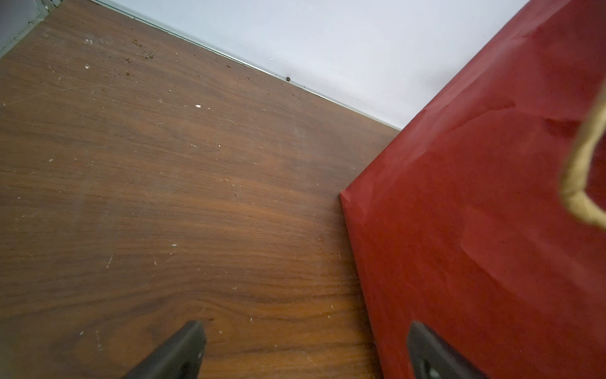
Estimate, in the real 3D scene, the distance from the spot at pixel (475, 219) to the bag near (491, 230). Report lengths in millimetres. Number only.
10
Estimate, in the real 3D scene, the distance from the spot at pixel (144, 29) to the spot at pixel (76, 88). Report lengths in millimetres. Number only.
148
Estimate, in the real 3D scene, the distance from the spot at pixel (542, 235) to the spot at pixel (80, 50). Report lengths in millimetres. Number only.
422
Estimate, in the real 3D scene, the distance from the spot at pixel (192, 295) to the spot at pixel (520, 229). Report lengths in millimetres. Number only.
213
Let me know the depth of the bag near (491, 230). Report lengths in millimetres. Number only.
124
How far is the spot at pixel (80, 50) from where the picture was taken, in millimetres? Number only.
233
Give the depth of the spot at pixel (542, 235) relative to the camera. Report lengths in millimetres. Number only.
106
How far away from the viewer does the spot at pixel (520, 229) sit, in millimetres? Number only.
113
